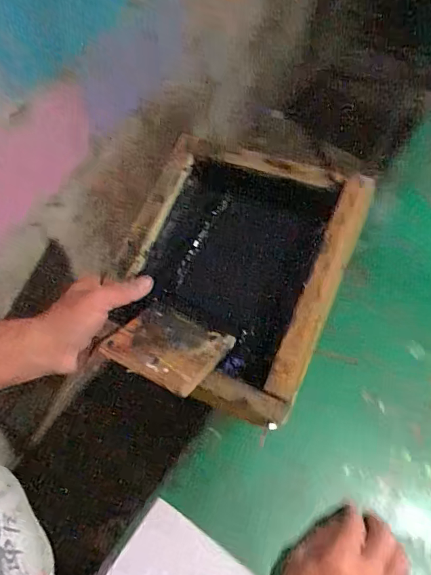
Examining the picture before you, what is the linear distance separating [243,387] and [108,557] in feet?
0.817

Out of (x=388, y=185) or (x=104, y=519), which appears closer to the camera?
(x=104, y=519)

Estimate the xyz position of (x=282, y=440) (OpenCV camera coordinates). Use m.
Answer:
(0.085, 0.193, 0.566)

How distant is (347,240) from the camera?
452 millimetres

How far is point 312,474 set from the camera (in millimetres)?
546

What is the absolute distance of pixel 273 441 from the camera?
0.566 metres

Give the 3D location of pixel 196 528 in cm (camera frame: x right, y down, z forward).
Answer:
(-2.2, 27.5, 51.2)

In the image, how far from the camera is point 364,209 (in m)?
0.459

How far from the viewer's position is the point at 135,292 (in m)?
0.484

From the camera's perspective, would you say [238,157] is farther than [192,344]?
Yes

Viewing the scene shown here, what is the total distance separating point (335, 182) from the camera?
0.468 metres

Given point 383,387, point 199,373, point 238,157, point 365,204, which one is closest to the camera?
point 199,373

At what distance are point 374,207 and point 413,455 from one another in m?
0.365

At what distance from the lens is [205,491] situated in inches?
21.09

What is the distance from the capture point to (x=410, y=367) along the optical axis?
622 millimetres

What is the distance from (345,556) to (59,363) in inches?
13.78

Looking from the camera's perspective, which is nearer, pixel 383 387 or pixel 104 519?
pixel 104 519

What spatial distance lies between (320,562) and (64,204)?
799mm

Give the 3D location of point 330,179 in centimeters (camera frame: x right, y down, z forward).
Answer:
(12.0, -11.3, 47.0)

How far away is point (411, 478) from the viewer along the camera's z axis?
1.817 feet

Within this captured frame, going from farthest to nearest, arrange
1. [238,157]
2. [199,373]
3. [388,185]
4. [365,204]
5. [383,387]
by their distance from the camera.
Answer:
[388,185], [383,387], [238,157], [365,204], [199,373]

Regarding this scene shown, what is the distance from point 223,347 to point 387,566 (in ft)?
0.884

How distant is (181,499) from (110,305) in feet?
0.813
